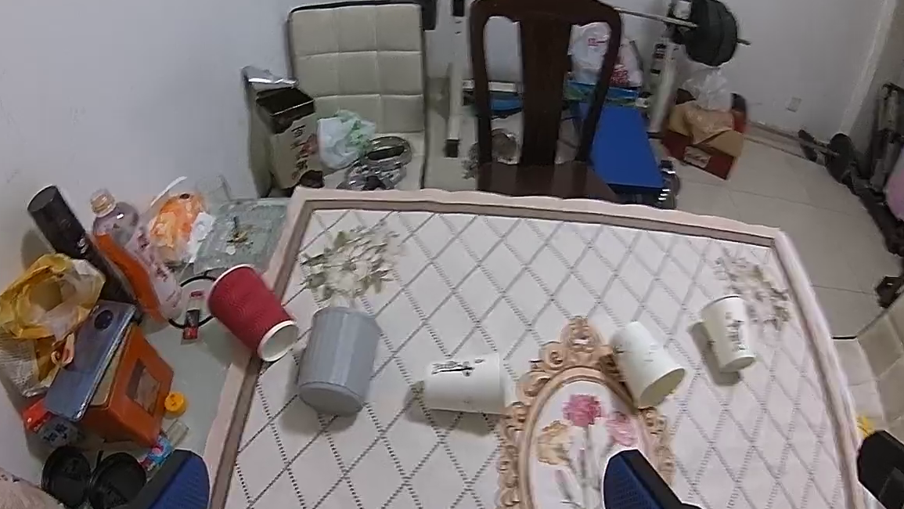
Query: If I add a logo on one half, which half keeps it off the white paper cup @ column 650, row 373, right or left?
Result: Left.
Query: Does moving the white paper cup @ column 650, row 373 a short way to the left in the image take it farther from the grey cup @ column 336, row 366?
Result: No.
